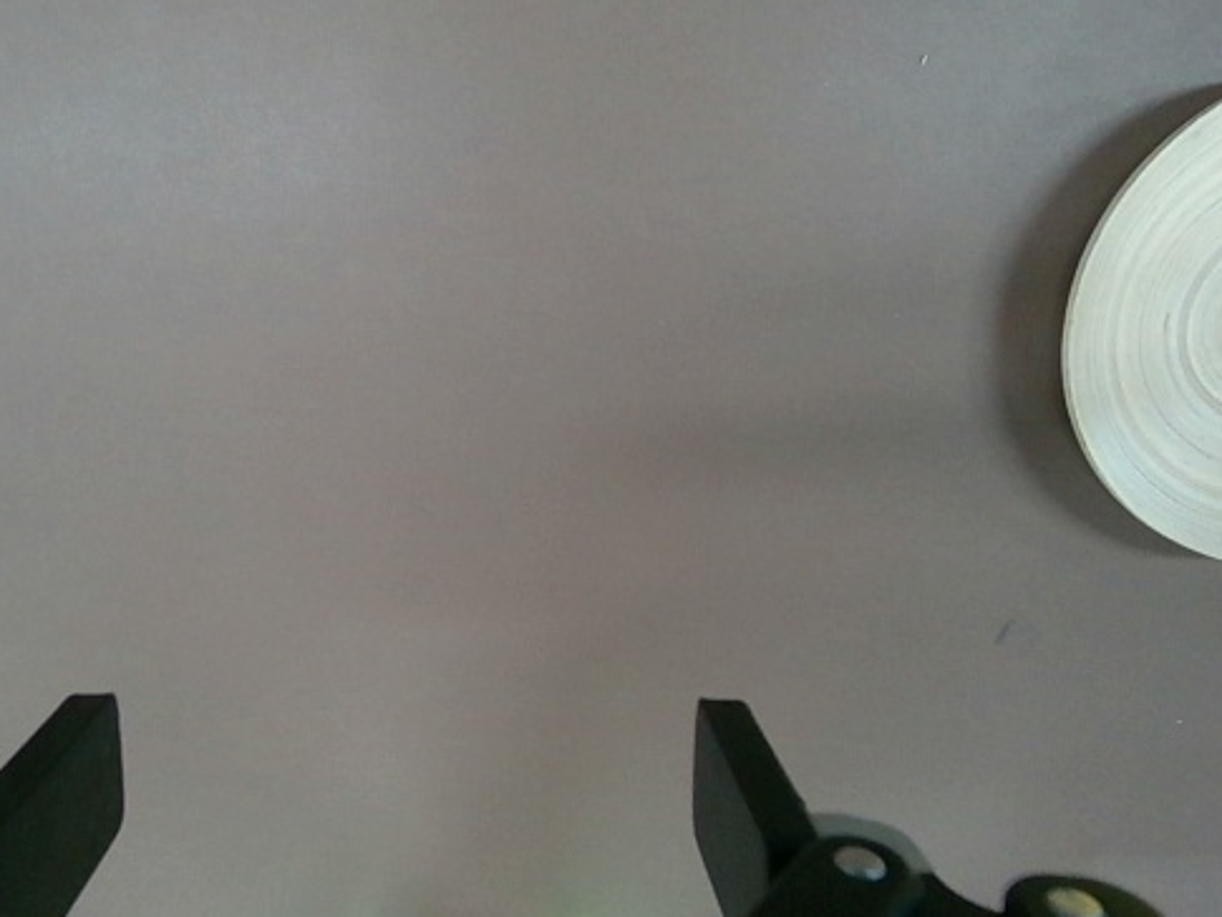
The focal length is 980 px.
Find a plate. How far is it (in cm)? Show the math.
Pixel: (1162, 353)
Edges: (1165, 144), (1165, 535)
Span in the image = 535 − 144 = 391 px
Actual span ≈ 23.5 cm
Depth = focal length × actual span / span in the image = 980 × 23.5 / 391 = 58.9 cm
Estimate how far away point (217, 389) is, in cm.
63.9
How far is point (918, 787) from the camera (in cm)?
67.4
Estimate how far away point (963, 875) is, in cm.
68.5
